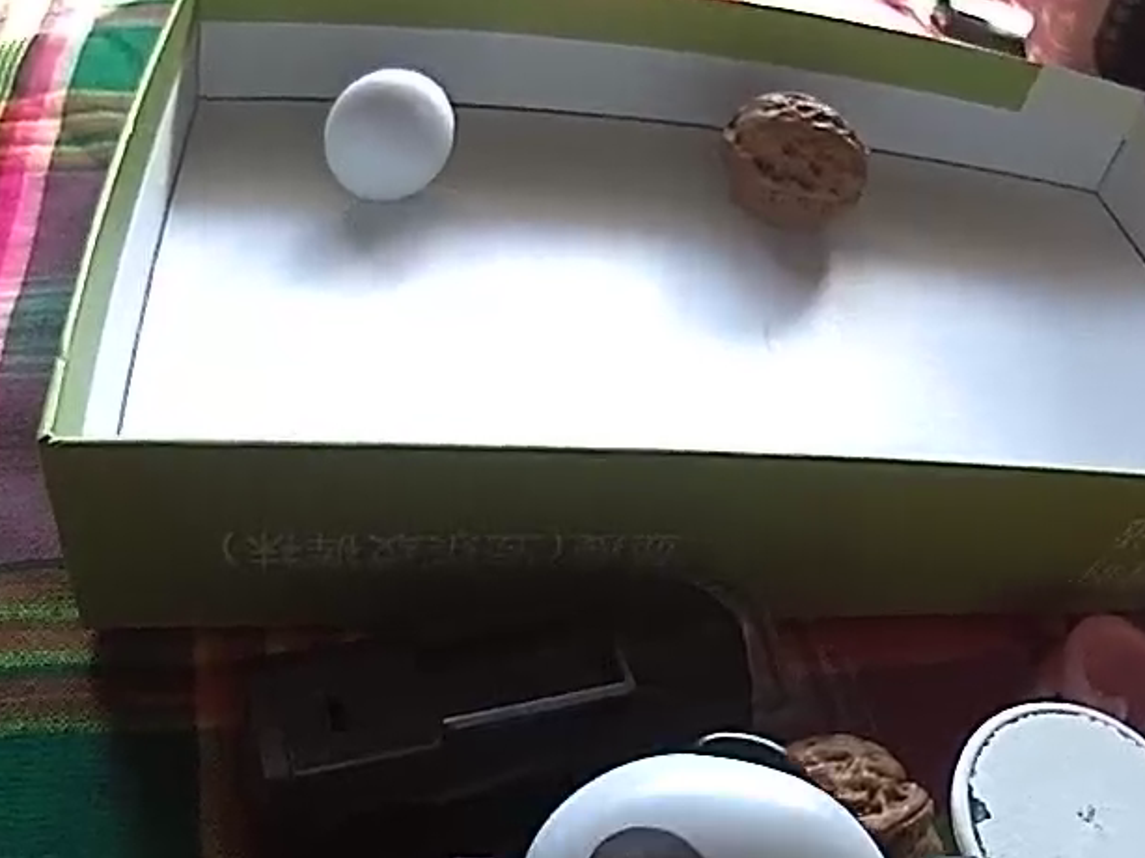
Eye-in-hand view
Looking at the walnut at column 797, row 157, how wide is it?
[a] 1.6 cm
[b] 2.9 cm
[c] 0.4 cm
[d] 0.8 cm
[b]
What is the distance between the white ball at column 385, row 131 and the walnut at column 797, row 157, measured point to point?
[a] 13.1 cm
[b] 8.3 cm
[b]
I'd like to know which is nearer the camera: the walnut at column 797, row 157 or the open green-and-white box at column 717, row 523.
[a] the walnut
[b] the open green-and-white box
[b]
